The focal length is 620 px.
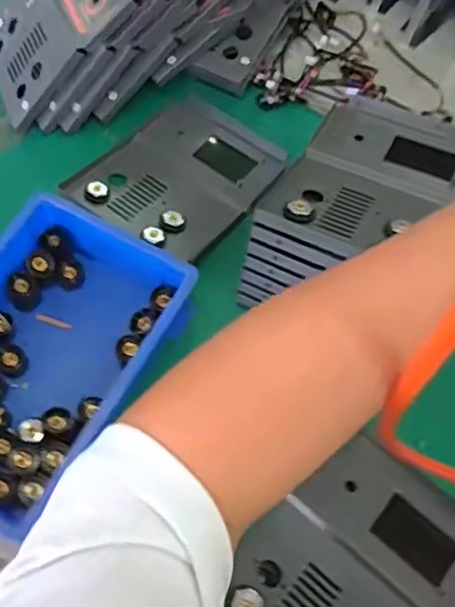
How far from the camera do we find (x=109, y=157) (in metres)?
0.760

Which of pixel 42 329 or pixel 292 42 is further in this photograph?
pixel 292 42

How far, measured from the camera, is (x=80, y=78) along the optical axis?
2.448ft

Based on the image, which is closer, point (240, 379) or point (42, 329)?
point (240, 379)

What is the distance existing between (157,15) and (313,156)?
26.0cm

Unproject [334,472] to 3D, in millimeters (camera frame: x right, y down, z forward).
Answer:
(98, 158, 588)

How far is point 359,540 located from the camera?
56.1 centimetres

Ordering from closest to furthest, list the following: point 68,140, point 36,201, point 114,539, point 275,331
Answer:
1. point 114,539
2. point 275,331
3. point 36,201
4. point 68,140

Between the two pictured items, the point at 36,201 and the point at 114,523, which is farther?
the point at 36,201

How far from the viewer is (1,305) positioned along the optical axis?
0.640 metres

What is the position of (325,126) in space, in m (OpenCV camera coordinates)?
(0.107, -0.195, 0.700)

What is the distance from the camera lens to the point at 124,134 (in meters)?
0.787

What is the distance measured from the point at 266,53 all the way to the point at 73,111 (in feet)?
0.874

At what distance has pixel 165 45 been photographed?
30.04 inches

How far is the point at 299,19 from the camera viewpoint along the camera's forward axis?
0.887m

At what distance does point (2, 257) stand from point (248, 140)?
0.350 m

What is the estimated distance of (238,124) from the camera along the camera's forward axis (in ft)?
2.656

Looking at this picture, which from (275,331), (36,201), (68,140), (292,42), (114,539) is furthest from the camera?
(292,42)

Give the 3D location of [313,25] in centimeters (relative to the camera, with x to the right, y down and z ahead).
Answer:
(11.8, -39.0, 88.9)

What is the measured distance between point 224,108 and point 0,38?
31.1 cm

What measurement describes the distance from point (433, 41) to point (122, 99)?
0.472 metres

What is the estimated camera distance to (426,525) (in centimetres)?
57.7

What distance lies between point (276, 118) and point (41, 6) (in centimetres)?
32.4
